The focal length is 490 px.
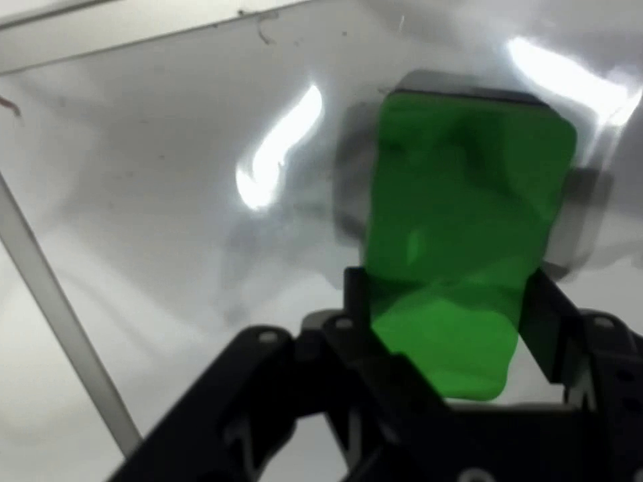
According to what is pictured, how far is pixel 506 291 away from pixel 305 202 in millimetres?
72

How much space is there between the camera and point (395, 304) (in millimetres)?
158

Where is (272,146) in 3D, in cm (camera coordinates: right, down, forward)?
(-1.6, -3.1, 16.1)

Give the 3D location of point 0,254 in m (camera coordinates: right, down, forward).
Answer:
(-0.121, 0.005, 0.194)

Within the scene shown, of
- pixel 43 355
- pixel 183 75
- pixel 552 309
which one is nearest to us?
pixel 552 309

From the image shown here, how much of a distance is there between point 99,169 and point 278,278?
7.2cm

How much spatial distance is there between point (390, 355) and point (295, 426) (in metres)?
0.035

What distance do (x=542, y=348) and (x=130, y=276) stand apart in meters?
0.146

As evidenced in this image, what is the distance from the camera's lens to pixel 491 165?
0.137 meters

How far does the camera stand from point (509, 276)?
5.89 inches

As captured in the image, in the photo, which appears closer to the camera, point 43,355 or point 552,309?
point 552,309

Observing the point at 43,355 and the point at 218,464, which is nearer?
the point at 218,464

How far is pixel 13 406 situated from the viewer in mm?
229

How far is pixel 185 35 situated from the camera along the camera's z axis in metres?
0.150

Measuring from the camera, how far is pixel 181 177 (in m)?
0.170

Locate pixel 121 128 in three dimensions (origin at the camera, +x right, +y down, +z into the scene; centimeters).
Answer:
(-6.5, -3.7, 16.5)

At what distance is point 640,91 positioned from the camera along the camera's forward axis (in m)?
0.138

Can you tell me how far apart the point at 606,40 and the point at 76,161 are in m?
0.170

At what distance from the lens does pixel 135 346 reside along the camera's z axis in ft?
0.669

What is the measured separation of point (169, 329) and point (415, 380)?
0.428 feet

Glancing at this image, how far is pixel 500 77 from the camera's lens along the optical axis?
14.2 centimetres

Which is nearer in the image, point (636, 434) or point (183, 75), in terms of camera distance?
point (636, 434)

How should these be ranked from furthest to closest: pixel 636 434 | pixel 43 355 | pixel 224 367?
pixel 43 355, pixel 224 367, pixel 636 434
